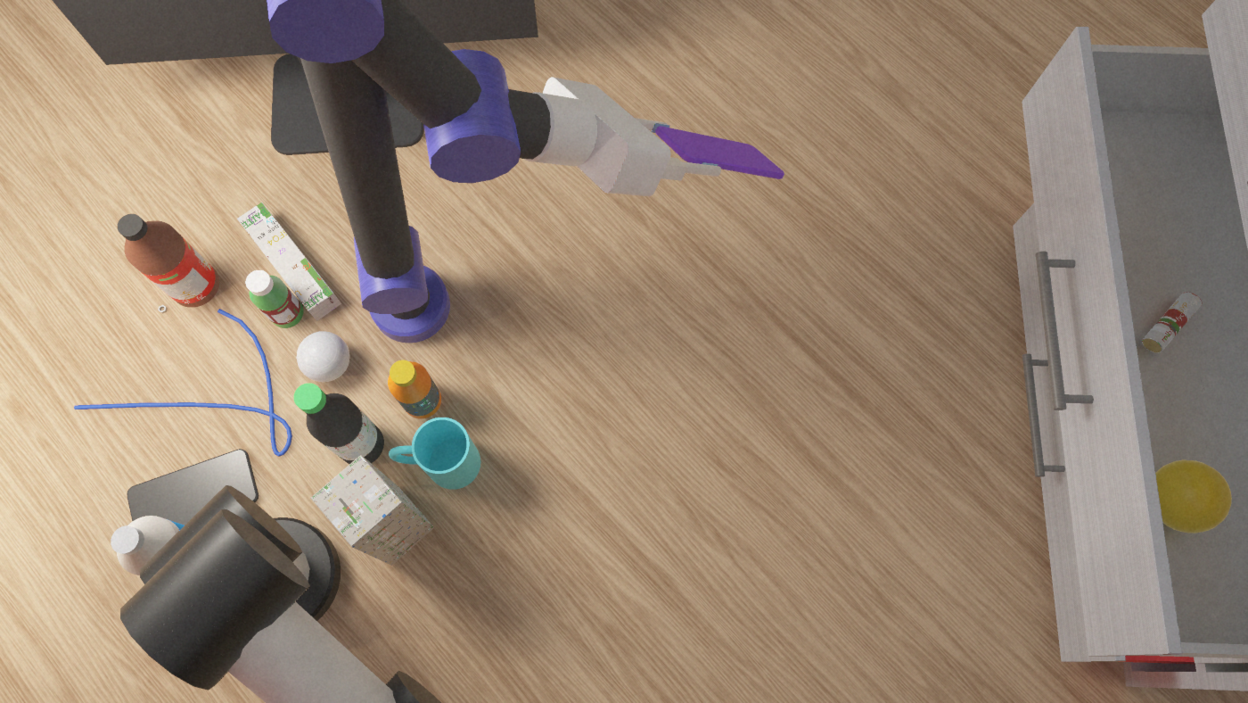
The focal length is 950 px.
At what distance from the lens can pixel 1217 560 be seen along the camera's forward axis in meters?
0.889

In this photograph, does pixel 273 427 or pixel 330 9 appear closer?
pixel 330 9

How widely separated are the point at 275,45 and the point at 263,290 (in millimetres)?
340

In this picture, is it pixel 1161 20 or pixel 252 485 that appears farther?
pixel 1161 20

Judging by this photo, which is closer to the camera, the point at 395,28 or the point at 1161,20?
the point at 395,28

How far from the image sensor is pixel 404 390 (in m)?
1.157

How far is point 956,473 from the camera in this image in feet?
4.069

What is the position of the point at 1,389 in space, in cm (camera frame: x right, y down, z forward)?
(-82.8, 5.0, 126.0)

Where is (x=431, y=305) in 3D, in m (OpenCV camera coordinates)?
(-0.258, -0.061, 1.268)

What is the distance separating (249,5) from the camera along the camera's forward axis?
1.188m

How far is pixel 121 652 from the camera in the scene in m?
1.157

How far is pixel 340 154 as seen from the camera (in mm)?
876

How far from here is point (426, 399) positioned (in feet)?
3.919

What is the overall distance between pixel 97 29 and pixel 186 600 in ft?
2.612

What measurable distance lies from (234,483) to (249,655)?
1.381 ft

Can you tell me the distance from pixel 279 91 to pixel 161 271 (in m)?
0.360

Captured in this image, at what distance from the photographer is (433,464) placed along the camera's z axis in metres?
1.231
